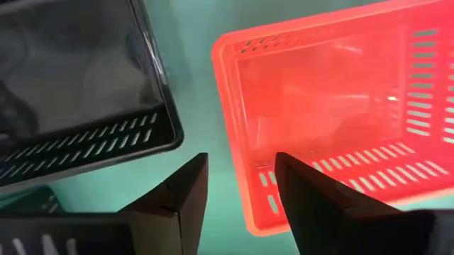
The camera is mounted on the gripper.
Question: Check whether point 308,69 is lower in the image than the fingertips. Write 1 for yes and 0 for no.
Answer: 0

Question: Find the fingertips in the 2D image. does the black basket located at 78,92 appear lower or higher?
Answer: higher

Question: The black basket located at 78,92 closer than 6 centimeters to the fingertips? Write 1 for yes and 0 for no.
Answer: 0

